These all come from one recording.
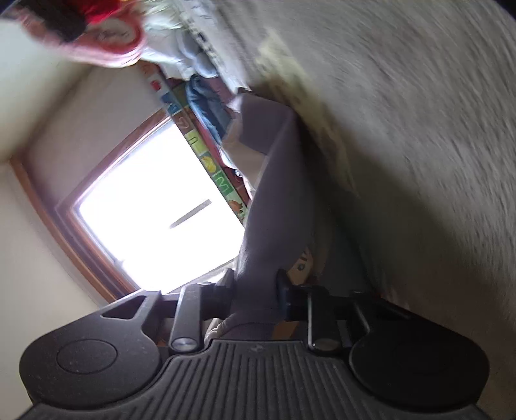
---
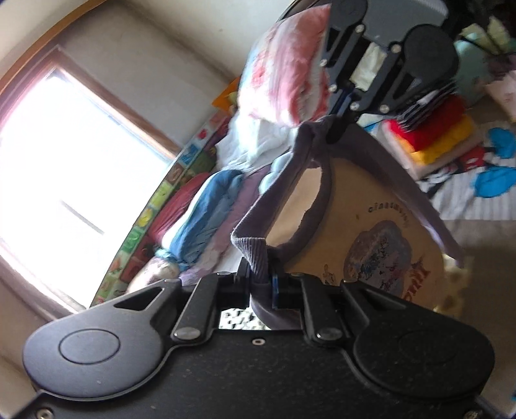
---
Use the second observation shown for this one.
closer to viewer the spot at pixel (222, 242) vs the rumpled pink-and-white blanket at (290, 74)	the rumpled pink-and-white blanket at (290, 74)
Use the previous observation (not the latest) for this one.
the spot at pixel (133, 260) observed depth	2.01 m
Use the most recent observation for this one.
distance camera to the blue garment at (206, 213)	1.16 m
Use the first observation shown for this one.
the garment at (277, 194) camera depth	0.15 m
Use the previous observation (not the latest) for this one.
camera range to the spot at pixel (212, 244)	1.96 m
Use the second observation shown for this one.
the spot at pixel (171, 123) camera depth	1.52 m
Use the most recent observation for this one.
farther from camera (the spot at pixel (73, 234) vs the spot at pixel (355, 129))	the spot at pixel (73, 234)
